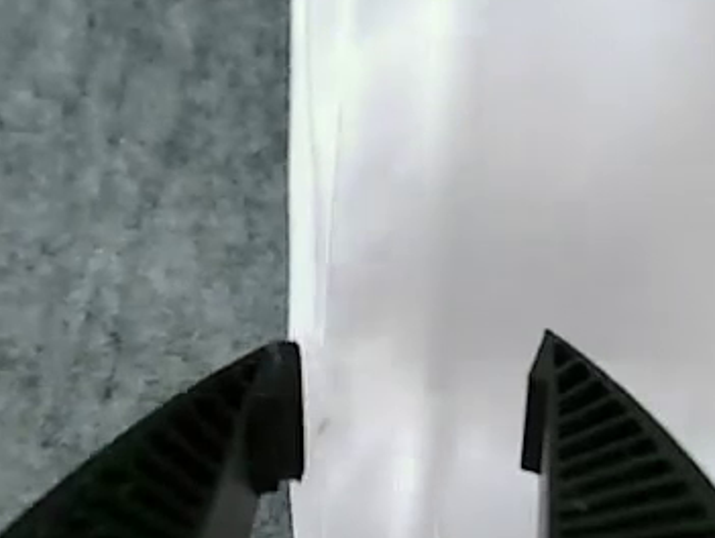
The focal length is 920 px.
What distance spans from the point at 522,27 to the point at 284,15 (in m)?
0.033

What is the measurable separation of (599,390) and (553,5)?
0.052 metres

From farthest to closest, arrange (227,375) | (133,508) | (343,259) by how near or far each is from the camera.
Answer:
(343,259)
(227,375)
(133,508)

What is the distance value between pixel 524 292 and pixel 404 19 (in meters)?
0.046

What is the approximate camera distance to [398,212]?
0.139 meters

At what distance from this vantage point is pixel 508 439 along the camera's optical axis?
0.509 ft

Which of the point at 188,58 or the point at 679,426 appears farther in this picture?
the point at 679,426

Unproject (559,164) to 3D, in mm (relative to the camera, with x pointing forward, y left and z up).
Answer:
(137, -30, 15)

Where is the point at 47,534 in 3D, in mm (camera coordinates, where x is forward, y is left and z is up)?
(92, 30, -26)

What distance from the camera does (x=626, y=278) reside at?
144 millimetres

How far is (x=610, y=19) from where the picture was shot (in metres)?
0.128

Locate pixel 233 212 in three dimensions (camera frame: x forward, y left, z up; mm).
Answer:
(138, 19, 8)

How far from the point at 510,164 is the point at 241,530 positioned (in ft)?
0.211

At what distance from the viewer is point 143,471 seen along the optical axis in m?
0.102

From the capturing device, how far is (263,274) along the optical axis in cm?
14.3

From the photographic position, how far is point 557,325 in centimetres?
14.7

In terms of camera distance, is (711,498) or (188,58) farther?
(188,58)

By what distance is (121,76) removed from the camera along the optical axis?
0.426 feet

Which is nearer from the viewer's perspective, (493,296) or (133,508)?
(133,508)

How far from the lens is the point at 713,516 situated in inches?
3.72

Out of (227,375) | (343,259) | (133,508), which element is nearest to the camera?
(133,508)
